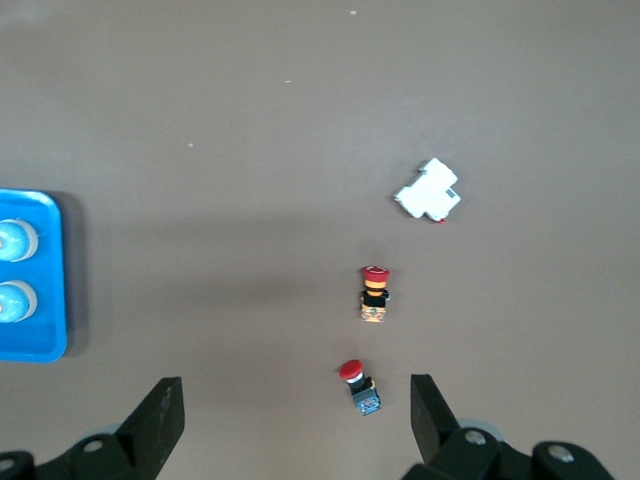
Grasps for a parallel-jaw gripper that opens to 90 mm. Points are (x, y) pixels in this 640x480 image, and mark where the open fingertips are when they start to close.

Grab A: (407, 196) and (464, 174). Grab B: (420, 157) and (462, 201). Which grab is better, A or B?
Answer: B

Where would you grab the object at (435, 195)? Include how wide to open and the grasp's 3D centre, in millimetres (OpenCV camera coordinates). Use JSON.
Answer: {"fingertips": [[407, 173], [449, 215]], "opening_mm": 86, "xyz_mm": [152, -67, 553]}

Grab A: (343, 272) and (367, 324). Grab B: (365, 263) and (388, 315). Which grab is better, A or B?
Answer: B

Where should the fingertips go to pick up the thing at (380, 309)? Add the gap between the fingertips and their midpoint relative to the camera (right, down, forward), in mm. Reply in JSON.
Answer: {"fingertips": [[355, 290], [393, 293]], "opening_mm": 56, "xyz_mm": [77, 76, 579]}

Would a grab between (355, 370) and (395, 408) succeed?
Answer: No

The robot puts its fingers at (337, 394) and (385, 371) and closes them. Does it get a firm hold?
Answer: Yes

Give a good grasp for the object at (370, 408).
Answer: [[344, 391], [378, 376]]

